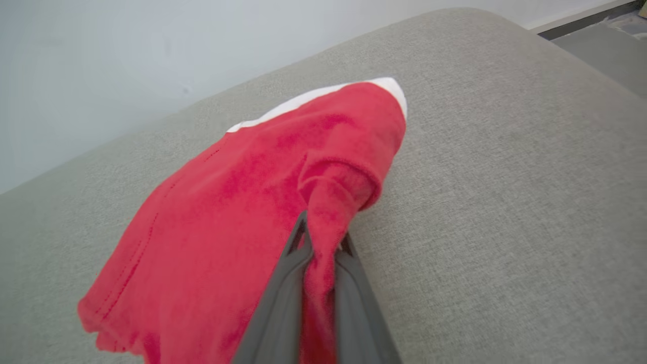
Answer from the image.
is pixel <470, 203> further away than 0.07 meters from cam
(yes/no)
Yes.

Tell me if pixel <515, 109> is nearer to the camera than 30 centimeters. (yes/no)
Yes.

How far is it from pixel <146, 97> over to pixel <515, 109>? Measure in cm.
66.8 centimeters.

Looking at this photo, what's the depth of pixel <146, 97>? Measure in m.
0.549 meters.

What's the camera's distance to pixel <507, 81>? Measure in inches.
8.5 inches.

